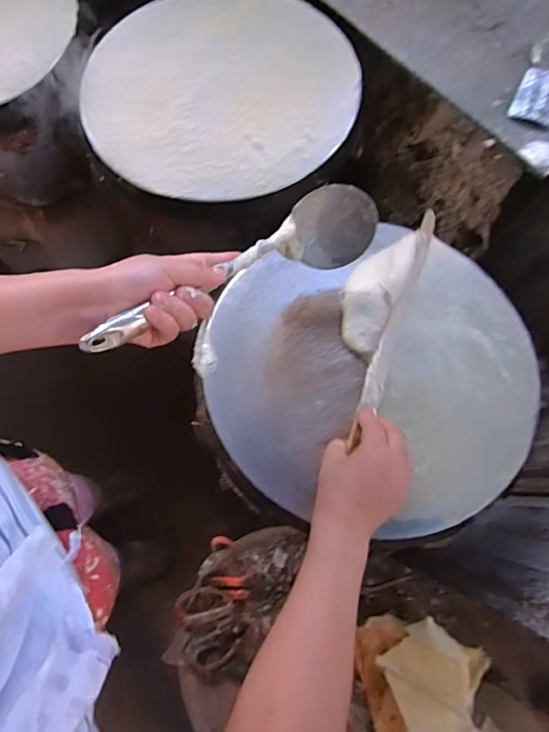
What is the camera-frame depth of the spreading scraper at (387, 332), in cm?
53.0
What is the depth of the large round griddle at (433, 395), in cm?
53.2
